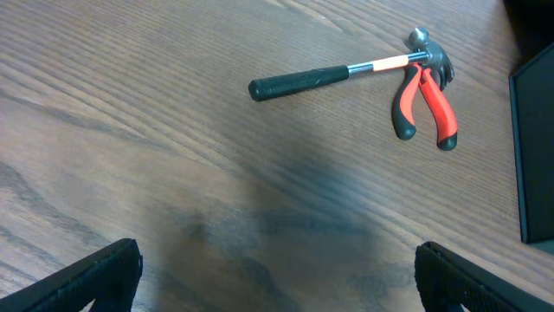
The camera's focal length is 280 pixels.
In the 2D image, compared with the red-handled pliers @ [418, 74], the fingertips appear lower.
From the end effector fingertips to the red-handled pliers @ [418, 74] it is 8.7 inches.
